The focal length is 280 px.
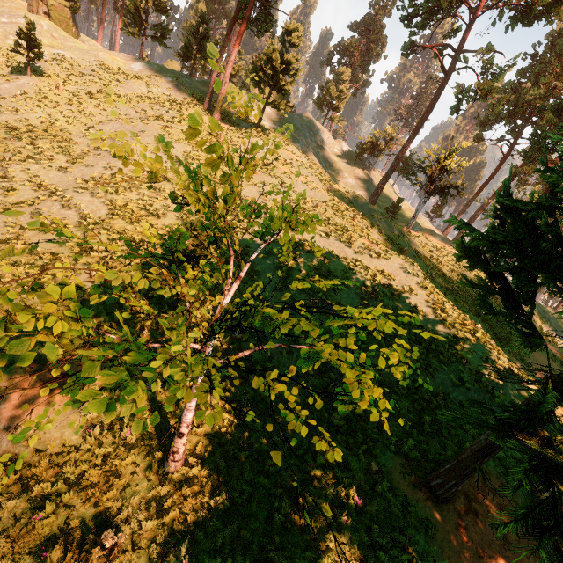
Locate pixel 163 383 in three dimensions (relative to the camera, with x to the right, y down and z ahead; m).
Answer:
(-3.42, 2.97, 8.15)

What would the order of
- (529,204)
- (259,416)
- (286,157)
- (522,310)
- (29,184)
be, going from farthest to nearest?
(286,157), (29,184), (259,416), (522,310), (529,204)

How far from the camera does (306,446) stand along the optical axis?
25.9ft

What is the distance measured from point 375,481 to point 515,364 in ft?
33.3

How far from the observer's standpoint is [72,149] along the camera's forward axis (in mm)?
16766

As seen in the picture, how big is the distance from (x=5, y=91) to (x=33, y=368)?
2445 centimetres

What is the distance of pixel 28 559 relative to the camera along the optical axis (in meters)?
5.05

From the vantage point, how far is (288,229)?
20.1ft

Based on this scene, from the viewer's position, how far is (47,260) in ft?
33.9

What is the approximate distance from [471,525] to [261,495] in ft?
18.7

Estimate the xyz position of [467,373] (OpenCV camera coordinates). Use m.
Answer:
(7.65, 3.78, 11.57)

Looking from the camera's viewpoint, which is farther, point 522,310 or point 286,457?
point 286,457

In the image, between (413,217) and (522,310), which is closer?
(522,310)

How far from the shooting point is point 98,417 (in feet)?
23.5

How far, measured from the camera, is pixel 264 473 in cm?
714

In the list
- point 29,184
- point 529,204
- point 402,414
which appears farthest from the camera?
point 29,184

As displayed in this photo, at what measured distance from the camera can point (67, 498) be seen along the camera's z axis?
230 inches

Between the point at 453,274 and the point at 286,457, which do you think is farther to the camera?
the point at 453,274

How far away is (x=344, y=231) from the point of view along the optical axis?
17.4 metres

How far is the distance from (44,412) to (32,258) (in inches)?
403

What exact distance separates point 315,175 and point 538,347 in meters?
22.0

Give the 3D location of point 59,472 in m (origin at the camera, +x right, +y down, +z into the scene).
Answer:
(-4.91, 4.23, 6.22)

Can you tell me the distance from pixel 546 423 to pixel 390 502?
16.1 feet
